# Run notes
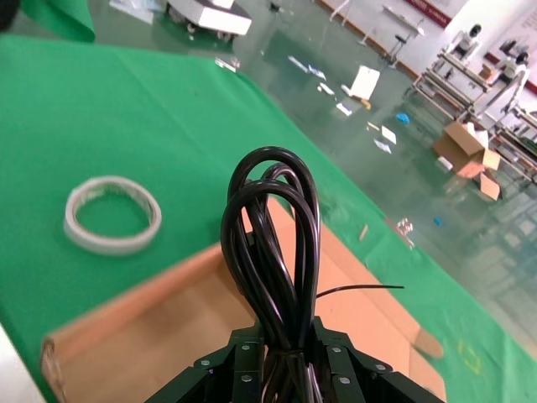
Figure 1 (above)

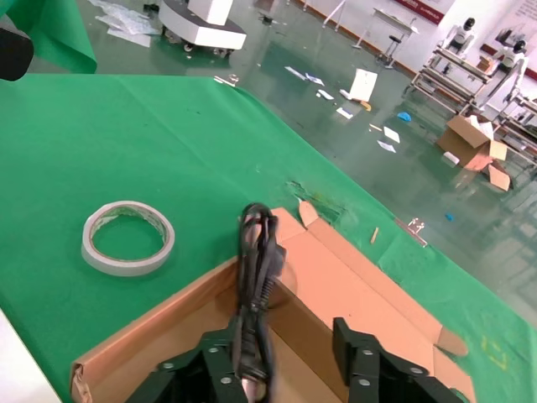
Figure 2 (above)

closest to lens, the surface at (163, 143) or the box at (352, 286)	The box at (352, 286)
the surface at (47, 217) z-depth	1.1 feet
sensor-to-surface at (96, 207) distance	1.2 feet
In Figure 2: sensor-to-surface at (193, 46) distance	9.2 feet
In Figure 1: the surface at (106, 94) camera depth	1.5 feet
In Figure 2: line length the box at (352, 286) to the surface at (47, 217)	1.2 feet
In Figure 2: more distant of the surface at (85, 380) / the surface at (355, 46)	The surface at (355, 46)
